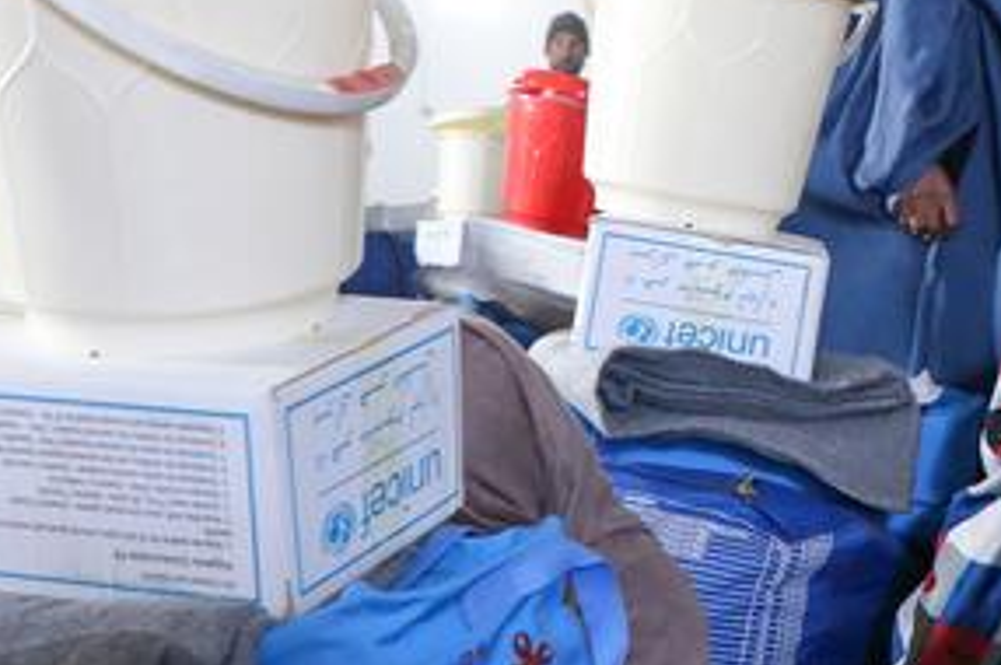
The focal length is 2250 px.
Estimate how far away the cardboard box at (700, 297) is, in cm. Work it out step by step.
Opposite edges: (582, 280), (821, 312)
Actual size ~ 24.3 cm
Size in the image = sqrt((821 - 582)**2 + (312 - 280)**2) = 241 px
Depth = focal length * actual size / size in the image = 2250 * 24.3 / 241 = 226.9 cm
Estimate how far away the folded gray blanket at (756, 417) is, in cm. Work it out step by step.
Opposite edges: (598, 364), (920, 448)
Actual size ~ 33.4 cm
Size in the image = sqrt((920 - 598)**2 + (448 - 364)**2) = 333 px
Depth = focal length * actual size / size in the image = 2250 * 33.4 / 333 = 225.7 cm
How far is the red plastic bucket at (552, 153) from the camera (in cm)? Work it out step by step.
Opposite edges: (549, 68), (549, 234)
Actual size ~ 24.4 cm
Size in the image = 234 - 68 = 166 px
Depth = focal length * actual size / size in the image = 2250 * 24.4 / 166 = 330.7 cm
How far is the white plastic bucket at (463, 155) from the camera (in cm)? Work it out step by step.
Opposite edges: (467, 108), (469, 218)
Actual size ~ 19.1 cm
Size in the image = sqrt((469 - 467)**2 + (218 - 108)**2) = 110 px
Depth = focal length * actual size / size in the image = 2250 * 19.1 / 110 = 390.7 cm
